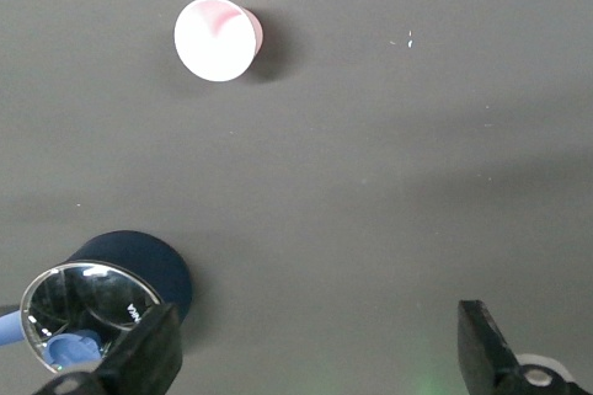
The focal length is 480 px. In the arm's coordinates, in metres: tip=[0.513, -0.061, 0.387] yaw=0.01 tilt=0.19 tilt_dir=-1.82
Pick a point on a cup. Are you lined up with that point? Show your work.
Cup: at (217, 33)
Spot straight below the gripper: (357, 114)
Offset right in the image: about -0.148 m
Offset up in the image: about 0.093 m
Image right, in the arm's axes = (cos(yaw), sin(yaw)) = (cos(0.01), sin(0.01)) = (1.000, 0.010)
Image up, in the arm's axes = (-sin(yaw), cos(yaw)) = (-0.010, 1.000)
Move = offset right * image right + offset up * image up = -0.148 * (1.000, 0.010) + 0.093 * (-0.010, 1.000) = (-0.149, 0.092) m
Target = tip + move = (0.513, -0.061) + (-0.149, 0.092) = (0.364, 0.031) m
Length of the move = sqrt((-0.149)^2 + 0.092^2) = 0.175 m
Lined up (within 0.02 m)? 0.175 >= 0.02, so no
